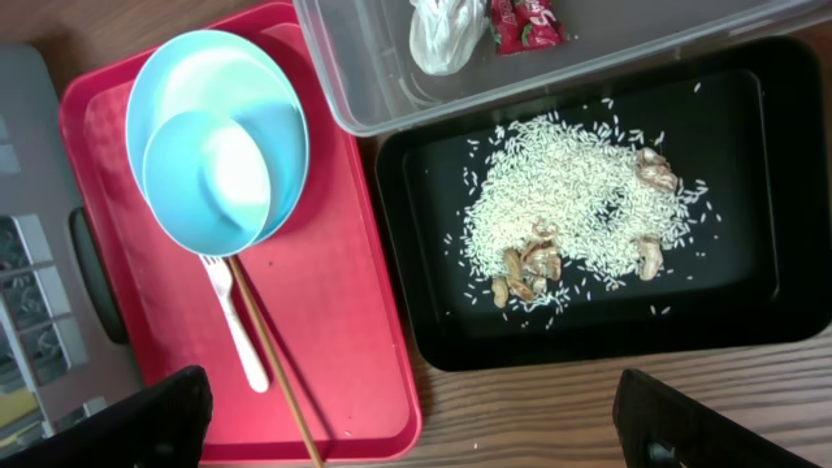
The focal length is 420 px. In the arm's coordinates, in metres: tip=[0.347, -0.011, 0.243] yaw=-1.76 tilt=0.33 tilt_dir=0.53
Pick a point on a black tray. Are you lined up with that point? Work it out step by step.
Black tray: at (744, 128)
Where the gripper would land: (483, 222)
Error right in the image ≈ 0.171 m
Error up in the image ≈ 0.070 m
Image right, in the arm's axes = (cos(yaw), sin(yaw)) = (cos(-1.76), sin(-1.76)) = (-0.188, -0.982)
Image up, in the arm's axes = (-sin(yaw), cos(yaw)) = (0.982, -0.188)
Move = error right · image right + error up · image up = 0.171 · (-0.188, -0.982) + 0.070 · (0.982, -0.188) = (0.037, -0.181) m
Target = tip + move = (0.347, -0.011) + (0.037, -0.181) = (0.384, -0.192) m
Distance to move = √(0.037² + (-0.181)²) = 0.185 m
Lined up (within 0.02 m)? 0.185 ≥ 0.02, so no
